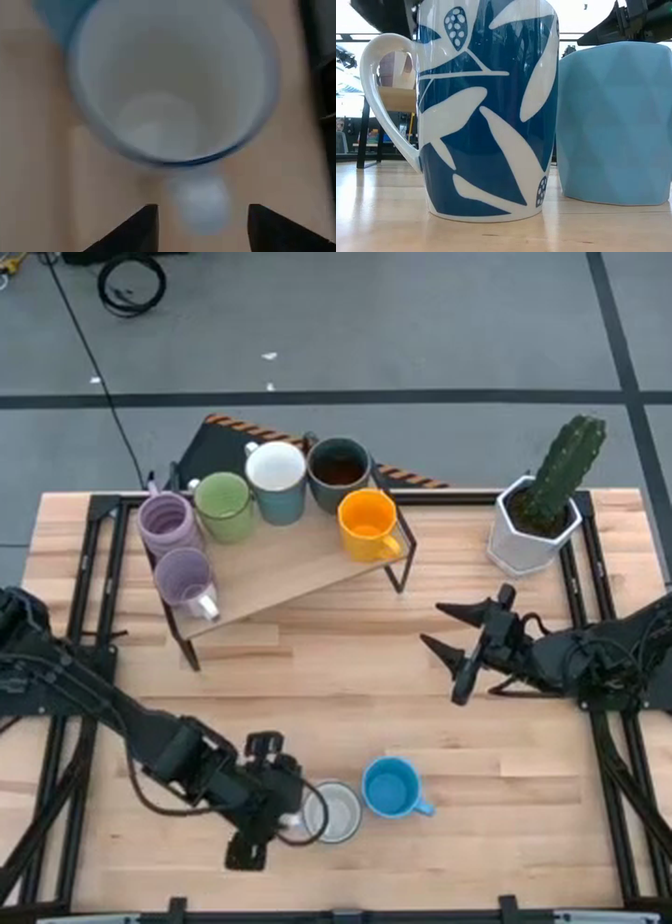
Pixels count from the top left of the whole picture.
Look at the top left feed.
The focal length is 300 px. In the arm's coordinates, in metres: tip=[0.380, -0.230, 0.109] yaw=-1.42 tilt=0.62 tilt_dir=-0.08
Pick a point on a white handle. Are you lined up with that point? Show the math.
White handle: at (199, 202)
Spot straight below the gripper: (170, 232)
Gap right in the picture ≈ 0.022 m
Gap up in the picture ≈ 0.022 m
Picture right, in the arm's axes = (cos(yaw), sin(yaw)) = (cos(-1.42), sin(-1.42)) = (0.150, -0.989)
Picture up, in the arm's axes = (-sin(yaw), cos(yaw)) = (0.989, 0.150)
Move = gap right × picture right + gap up × picture up = 0.022 × (0.150, -0.989) + 0.022 × (0.989, 0.150) = (0.025, -0.018) m
Goal = tip + move = (0.380, -0.230) + (0.025, -0.018) = (0.405, -0.248) m
Distance to move = √(0.025² + (-0.018)²) = 0.031 m
Lined up (within 0.02 m)? 0.031 ≥ 0.02, so no
